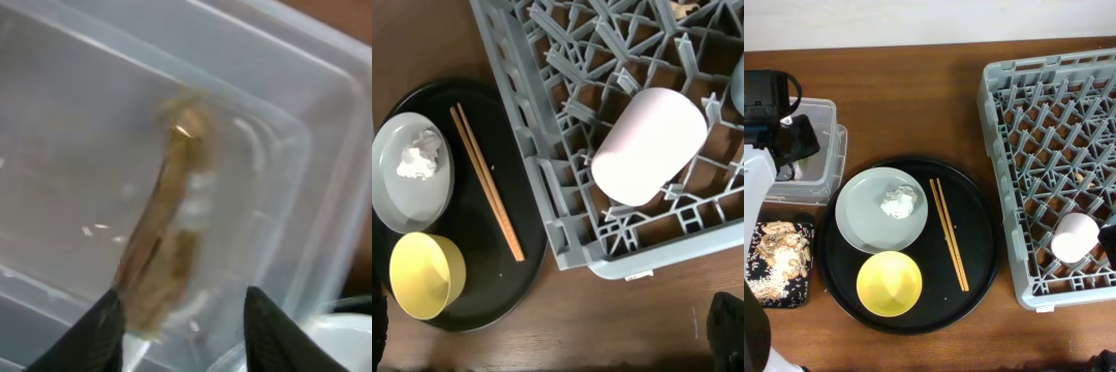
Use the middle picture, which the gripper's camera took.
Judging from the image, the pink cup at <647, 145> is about 10 centimeters long.
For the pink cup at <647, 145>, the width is 7 centimeters.
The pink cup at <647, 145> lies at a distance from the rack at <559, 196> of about 11 centimeters.
